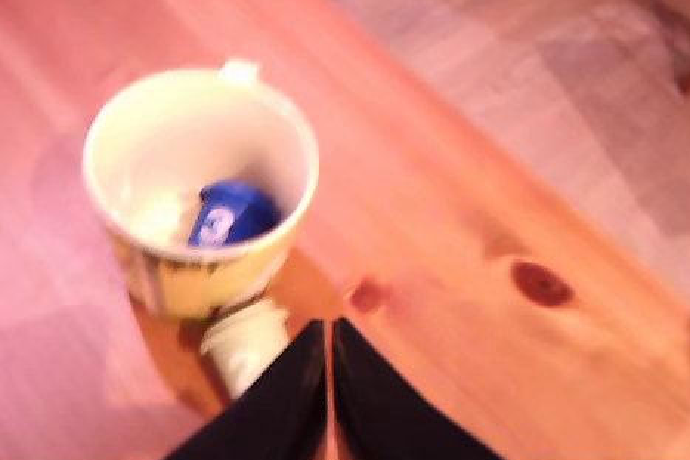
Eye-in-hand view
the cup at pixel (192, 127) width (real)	79 millimetres.
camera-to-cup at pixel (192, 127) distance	272 millimetres.
